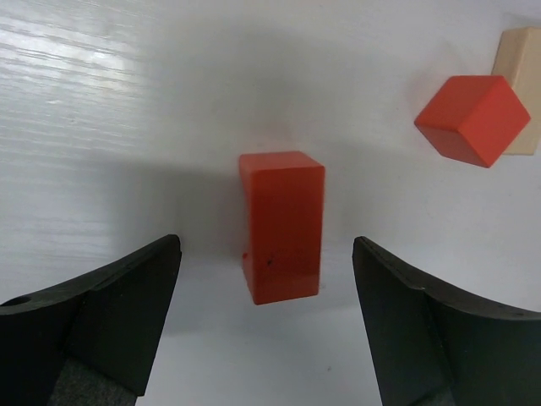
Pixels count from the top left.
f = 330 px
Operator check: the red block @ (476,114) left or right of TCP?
right
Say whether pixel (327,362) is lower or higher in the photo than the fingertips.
lower
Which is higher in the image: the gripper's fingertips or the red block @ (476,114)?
the red block @ (476,114)
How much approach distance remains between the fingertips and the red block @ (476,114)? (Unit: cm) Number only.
3.6
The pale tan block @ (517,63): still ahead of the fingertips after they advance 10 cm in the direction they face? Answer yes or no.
no
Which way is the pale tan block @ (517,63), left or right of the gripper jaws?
right
